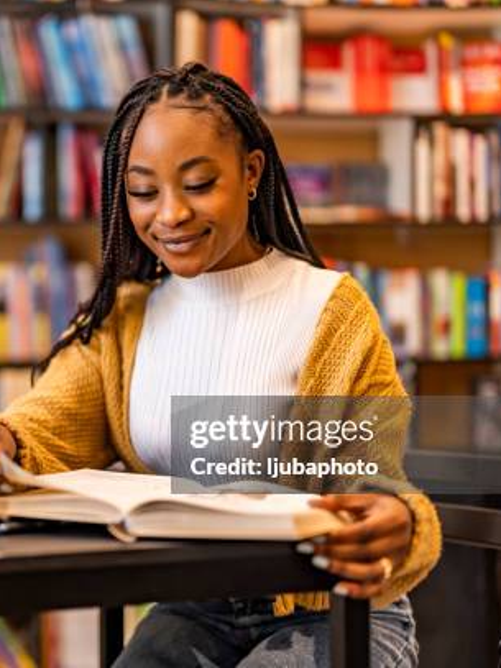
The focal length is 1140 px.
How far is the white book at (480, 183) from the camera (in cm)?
329.1
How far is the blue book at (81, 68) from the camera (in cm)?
308.8
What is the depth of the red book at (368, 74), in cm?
332.0
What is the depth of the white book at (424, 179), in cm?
326.8
